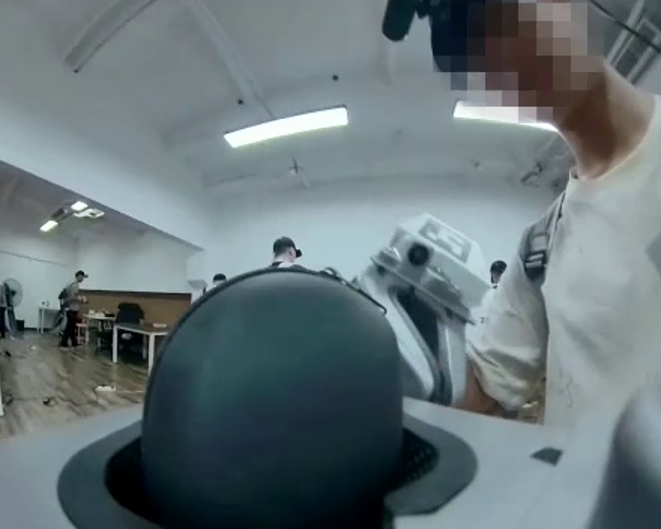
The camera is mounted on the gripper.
<question>How far is the spot at pixel (458, 134) from the spot at pixel (305, 254) (feet)? Leave out the unit.</question>
<answer>8.3</answer>
<question>Does the camera see the spot at pixel (190, 365) at a greater distance than the spot at pixel (458, 134)? (Y/N)</question>
<answer>N</answer>
<question>Give me the direct distance from the spot at pixel (262, 151) to the spot at pixel (120, 379). Give it in feet. Leave out the unit.</question>
<answer>12.9</answer>
